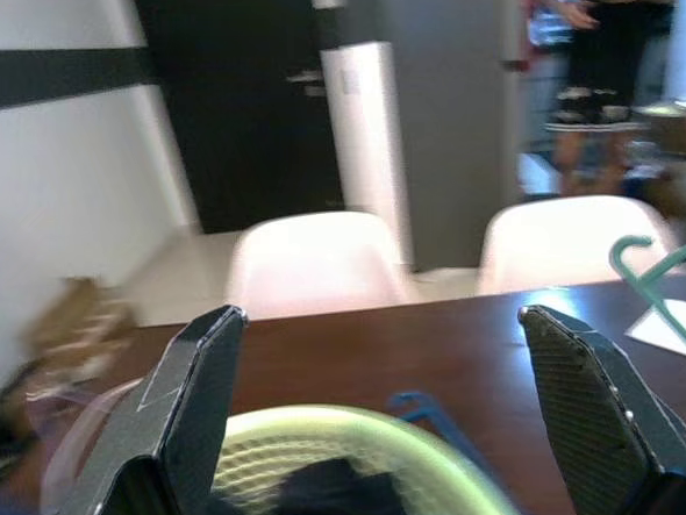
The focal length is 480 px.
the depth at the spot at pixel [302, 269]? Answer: 892 mm.
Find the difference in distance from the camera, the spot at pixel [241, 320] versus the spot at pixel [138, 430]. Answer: 36 mm.
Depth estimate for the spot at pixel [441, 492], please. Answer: 283 mm.
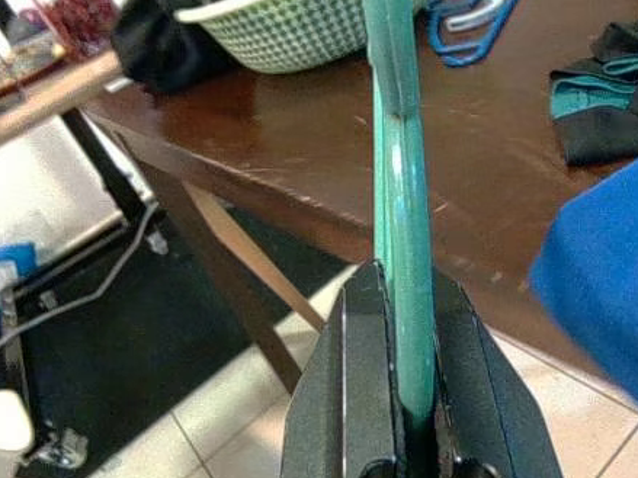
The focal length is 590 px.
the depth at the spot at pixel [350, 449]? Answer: 67 mm.
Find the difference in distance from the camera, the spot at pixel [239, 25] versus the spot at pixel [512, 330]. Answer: 242 mm.
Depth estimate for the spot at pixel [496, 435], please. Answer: 69 mm.
